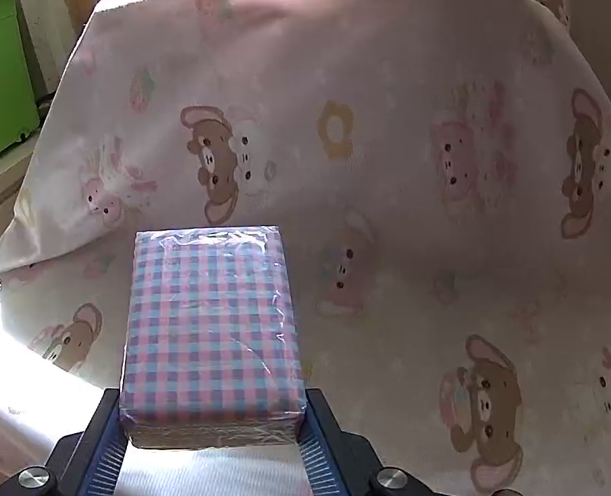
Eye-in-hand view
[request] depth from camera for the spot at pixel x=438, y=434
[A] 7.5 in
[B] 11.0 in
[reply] [A]
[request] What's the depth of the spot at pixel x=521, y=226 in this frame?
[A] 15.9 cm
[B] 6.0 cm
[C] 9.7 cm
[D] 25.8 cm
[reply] [D]
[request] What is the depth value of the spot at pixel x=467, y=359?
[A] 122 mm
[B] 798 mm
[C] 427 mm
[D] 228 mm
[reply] [D]
